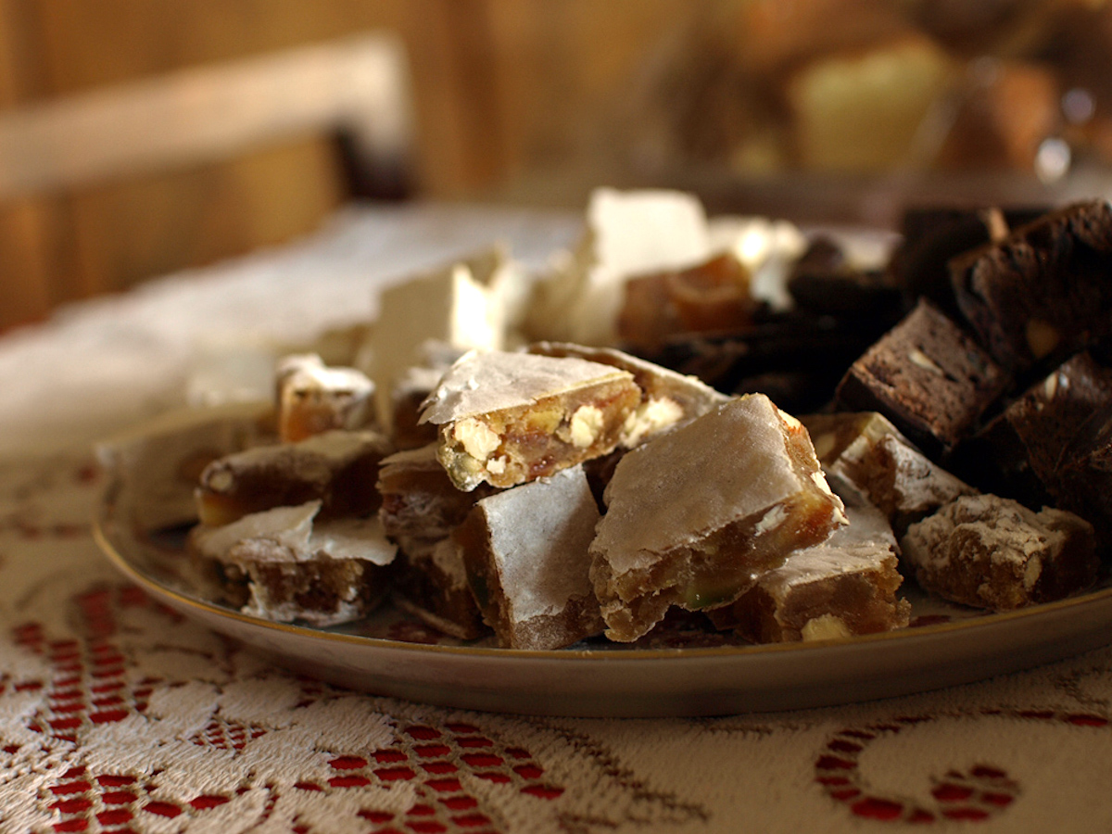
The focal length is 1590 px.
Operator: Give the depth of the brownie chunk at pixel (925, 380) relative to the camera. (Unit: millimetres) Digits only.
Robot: 270
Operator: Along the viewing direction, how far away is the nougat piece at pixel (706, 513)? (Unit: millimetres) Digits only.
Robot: 228
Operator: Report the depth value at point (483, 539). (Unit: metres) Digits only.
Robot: 0.244
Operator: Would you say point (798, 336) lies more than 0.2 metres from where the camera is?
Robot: yep
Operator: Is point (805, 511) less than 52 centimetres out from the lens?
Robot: yep
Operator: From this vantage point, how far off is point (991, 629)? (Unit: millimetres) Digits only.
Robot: 218
